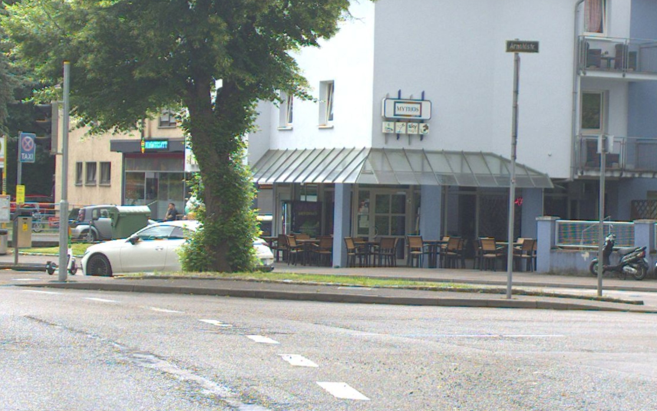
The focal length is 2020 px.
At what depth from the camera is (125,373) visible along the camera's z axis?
17259mm

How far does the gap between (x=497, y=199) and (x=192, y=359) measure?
41692 mm

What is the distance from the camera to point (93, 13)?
38.3 m

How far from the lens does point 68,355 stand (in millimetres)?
19285

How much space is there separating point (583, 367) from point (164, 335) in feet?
16.1

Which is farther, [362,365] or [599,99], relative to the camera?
[599,99]

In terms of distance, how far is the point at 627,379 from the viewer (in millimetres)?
18269

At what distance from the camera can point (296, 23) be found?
129 feet

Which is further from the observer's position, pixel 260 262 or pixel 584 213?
pixel 584 213

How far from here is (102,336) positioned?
21580mm

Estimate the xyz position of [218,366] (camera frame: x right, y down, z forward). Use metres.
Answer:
(-0.99, 1.44, 18.17)

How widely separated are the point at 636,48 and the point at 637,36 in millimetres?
366

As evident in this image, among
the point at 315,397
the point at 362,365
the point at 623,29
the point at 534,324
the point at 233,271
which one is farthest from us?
the point at 623,29

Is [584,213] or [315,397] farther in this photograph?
[584,213]

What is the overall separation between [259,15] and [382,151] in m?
19.5

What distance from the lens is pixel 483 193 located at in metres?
60.2

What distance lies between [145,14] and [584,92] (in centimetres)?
2267

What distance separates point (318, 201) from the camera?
2487 inches

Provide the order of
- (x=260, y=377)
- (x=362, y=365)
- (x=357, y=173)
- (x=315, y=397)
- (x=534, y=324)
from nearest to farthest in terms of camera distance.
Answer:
(x=315, y=397) → (x=260, y=377) → (x=362, y=365) → (x=534, y=324) → (x=357, y=173)

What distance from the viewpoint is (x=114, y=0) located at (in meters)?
35.2

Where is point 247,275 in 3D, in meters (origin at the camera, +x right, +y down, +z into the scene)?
(-1.47, 1.26, 36.69)

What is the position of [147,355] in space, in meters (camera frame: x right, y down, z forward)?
(-1.74, 1.44, 19.48)

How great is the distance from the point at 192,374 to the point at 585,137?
137ft
